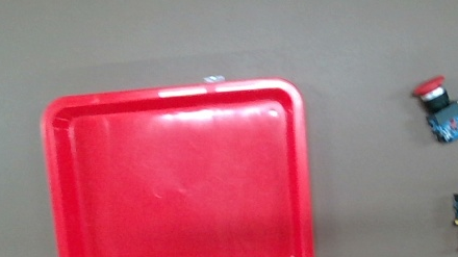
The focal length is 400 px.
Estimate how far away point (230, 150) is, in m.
0.53
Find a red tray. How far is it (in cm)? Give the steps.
Pixel: (179, 185)
Edge pixels: (52, 200), (308, 179)
Size in pixels = √((308 − 52)² + (200 − 179)²) = 257 px
Real size ≈ 32.9 cm
Distance from the camera = focal length × real size ÷ size in pixels = 400 × 32.9 ÷ 257 = 51.2 cm
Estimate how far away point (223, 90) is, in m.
0.49
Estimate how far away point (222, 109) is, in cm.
52.2
